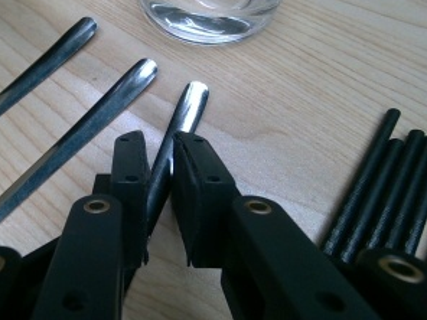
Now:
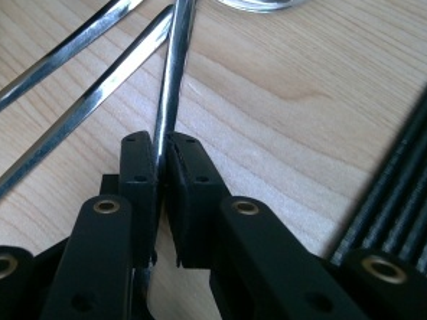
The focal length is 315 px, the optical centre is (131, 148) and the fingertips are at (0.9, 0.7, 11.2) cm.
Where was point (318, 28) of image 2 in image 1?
[271, 59]
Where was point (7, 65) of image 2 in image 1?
out of view
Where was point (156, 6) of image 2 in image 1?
[106, 44]
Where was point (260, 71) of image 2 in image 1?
[213, 109]
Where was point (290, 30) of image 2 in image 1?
[244, 64]
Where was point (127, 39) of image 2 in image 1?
[75, 81]
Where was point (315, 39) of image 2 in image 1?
[269, 72]
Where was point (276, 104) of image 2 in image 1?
[230, 144]
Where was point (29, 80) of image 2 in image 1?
out of view
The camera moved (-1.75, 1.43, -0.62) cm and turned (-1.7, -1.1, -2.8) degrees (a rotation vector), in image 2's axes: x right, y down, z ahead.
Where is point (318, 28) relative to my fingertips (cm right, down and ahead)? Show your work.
Same point in image 1: (271, 59)
Lens distortion: small
Corrected for the turn = (271, 59) rotated by (1.7, 1.1, 2.8) degrees = (284, 55)
Parallax in x = 284 − 318 = -34 px
Pixels from centre = 284 − 131 = 153 px
Depth = (focal length × move right − pixels from centre × move ahead) ÷ parallax = (315 × (-1.75) − 153 × (-0.62)) ÷ (-34) = (-551.25 − (-94.86)) ÷ (-34) = -456.39 ÷ (-34) = 13.4 cm
Right of the camera = (x − centre x) × depth ÷ focal length = (318 − 131) × 13.4 ÷ 315 = 8.0 cm
Down from the camera = (y − centre y) × depth ÷ focal length = (28 − 148) × 13.4 ÷ 315 = -5.1 cm
Offset = (right, down, depth) − fingertips = (8.0, -5.1, 13.4) − (0.9, 0.7, 11.2) = (7.1, -5.8, 2.2) cm
If I closed now, would that point be between the fingertips? no
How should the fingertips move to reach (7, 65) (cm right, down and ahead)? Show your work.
Same point in image 1: out of view, so can't triangulate
Estimated depth ≈ 13.1 cm
Right of the camera = (x − centre x) × depth ÷ focal length = (7 − 131) × 13.1 ÷ 315 = -5.2 cm
Down from the camera = (y − centre y) × depth ÷ focal length = (65 − 148) × 13.1 ÷ 315 = -3.5 cm
Offset = (right, down, depth) − fingertips = (-5.2, -3.5, 13.1) − (0.9, 0.7, 11.2) = (-6.1, -4.2, 1.9) cm
If I closed now, would that point be between the fingertips? no
